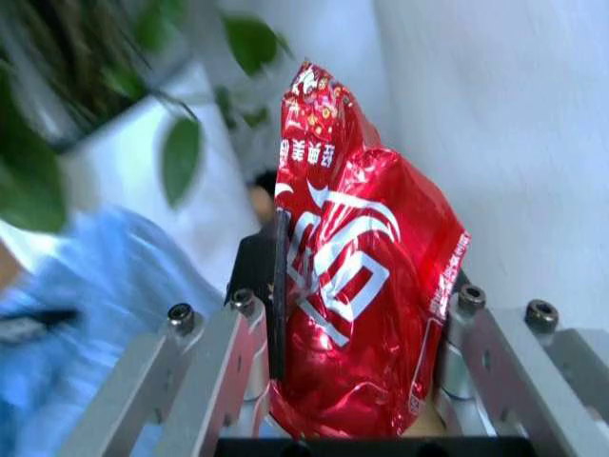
The nearer to the camera, of the point at x=248, y=42 and the point at x=108, y=168, is the point at x=248, y=42.
The straight-line distance between the point at x=106, y=173 and the point at x=64, y=210 is 8 centimeters.
The point at x=106, y=173 appears at a camera distance of 46 centimeters.
Relative to the camera, the point at x=74, y=60 sits at a depth of 40 centimeters.
The estimated distance from the point at x=114, y=149 to the point at x=74, y=60 is 10 centimeters.
The point at x=64, y=210 sits 40 centimeters from the camera.
The picture puts the point at x=114, y=149 at a depth of 45 centimeters.
The real-world distance between the point at x=91, y=147 and the point at x=108, y=168 is approximately 3 centimeters.
